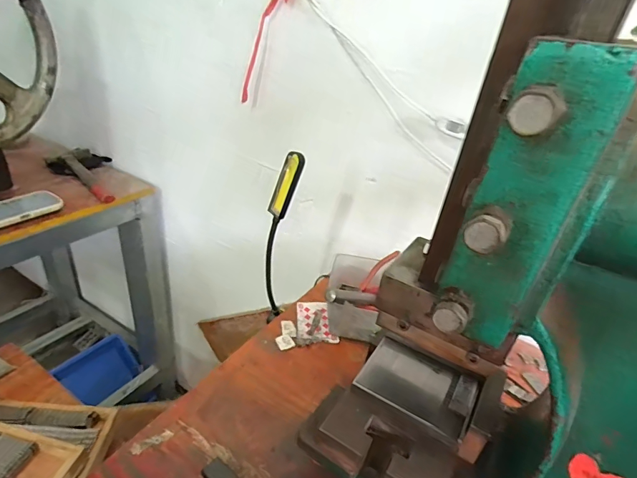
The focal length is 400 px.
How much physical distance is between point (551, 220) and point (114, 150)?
3.378 ft

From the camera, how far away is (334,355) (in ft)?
1.745

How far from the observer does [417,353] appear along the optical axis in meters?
0.397

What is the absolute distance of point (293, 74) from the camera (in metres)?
0.687

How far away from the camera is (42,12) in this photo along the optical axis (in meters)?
0.748

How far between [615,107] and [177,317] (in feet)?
3.719

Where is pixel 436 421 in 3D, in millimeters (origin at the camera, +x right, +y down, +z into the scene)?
(99, 153, 331)

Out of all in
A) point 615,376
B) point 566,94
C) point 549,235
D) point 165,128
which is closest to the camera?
point 566,94

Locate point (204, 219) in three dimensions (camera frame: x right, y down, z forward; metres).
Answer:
(-0.277, -0.046, 0.973)

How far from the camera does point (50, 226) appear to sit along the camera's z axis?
76.8 centimetres

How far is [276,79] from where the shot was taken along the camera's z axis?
695mm

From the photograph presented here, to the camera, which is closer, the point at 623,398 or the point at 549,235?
the point at 549,235

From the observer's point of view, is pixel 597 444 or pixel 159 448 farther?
pixel 159 448

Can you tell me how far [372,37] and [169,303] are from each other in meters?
0.844

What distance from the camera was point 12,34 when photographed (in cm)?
68.8

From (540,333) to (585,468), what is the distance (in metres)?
0.158

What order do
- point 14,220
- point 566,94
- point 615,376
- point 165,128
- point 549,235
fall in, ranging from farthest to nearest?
point 165,128 → point 14,220 → point 615,376 → point 549,235 → point 566,94

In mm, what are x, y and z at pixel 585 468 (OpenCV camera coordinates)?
(206, 177, 307)

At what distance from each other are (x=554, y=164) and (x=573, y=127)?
0.016 metres

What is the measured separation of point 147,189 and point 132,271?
0.974 ft

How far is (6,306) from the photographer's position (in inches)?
59.13

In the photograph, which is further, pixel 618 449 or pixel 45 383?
pixel 45 383

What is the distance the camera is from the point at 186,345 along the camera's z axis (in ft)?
3.838
